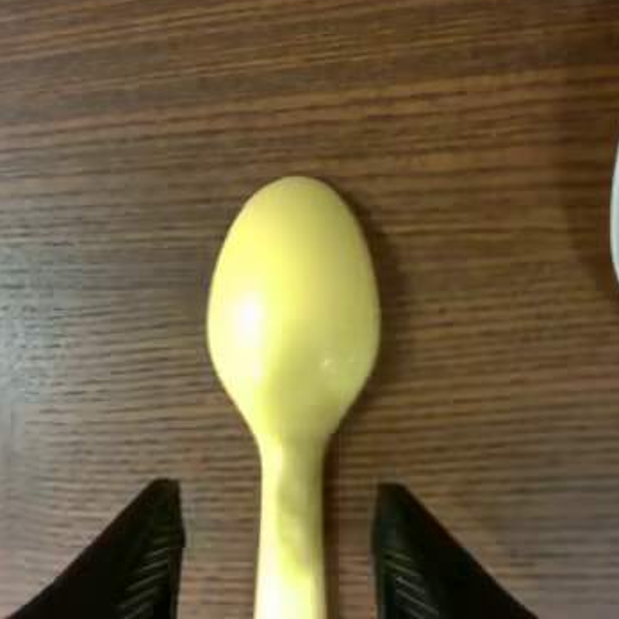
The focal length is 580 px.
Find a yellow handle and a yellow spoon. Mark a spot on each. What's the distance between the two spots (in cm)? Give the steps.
Yellow handle: at (291, 553), depth ~ 11.0 cm
Yellow spoon: at (291, 309), depth ~ 10.4 cm
Gap across the image ~ 4.7 cm
Depth gap = 11.0 - 10.4 = 0.6 cm
Distance = sqrt(gap across the image**2 + depth gap**2) = sqrt(4.7**2 + 0.6**2) = 4.7 cm
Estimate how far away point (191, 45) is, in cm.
12.8
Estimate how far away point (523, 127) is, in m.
0.12
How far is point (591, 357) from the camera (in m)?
0.11
